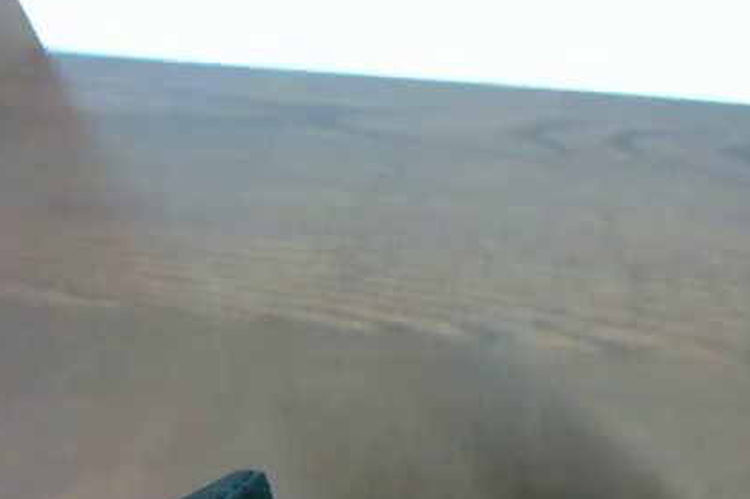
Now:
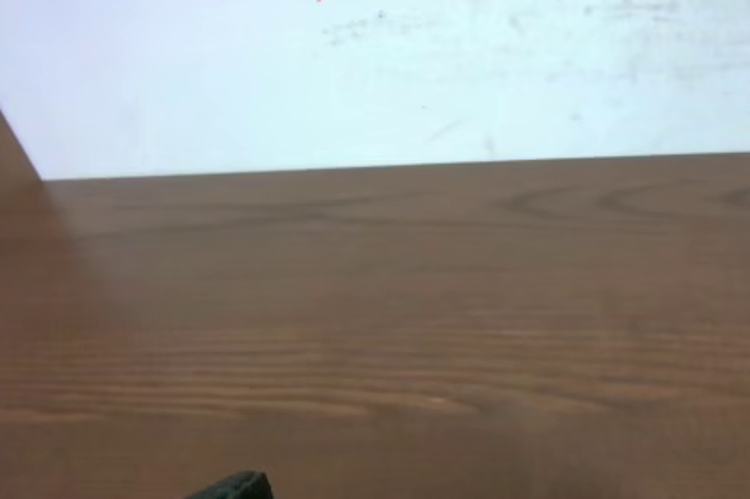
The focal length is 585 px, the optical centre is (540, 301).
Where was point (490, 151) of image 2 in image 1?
[510, 73]
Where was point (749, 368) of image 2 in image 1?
[736, 327]
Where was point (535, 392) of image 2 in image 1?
[535, 327]
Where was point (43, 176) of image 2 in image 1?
[48, 48]
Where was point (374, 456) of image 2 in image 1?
[382, 372]
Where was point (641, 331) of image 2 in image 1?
[640, 279]
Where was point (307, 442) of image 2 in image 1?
[320, 352]
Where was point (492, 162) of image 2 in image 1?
[510, 85]
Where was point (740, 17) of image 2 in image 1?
out of view
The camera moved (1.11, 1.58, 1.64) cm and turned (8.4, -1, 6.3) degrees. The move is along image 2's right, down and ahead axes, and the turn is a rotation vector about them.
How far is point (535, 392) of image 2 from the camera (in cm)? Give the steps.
Same point in image 1: (535, 327)
Lens distortion: small
Without the rotation = (535, 327) rotated by (-8.4, 1, -6.3) degrees = (553, 414)
Parallax in y = 414 - 392 = 22 px
Pixels from centre = 414 - 301 = 113 px
Depth = (focal length * move down - pixels from centre * move ahead) / parallax = (585 * 1.58 - 113 * 1.64) / 22 = (924.3 - 185.32) / 22 = 738.98 / 22 = 33.6 cm
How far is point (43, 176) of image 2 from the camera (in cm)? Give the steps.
Same point in image 1: (48, 48)
Lens distortion: too large to triangulate
Estimated depth ≈ 63.3 cm
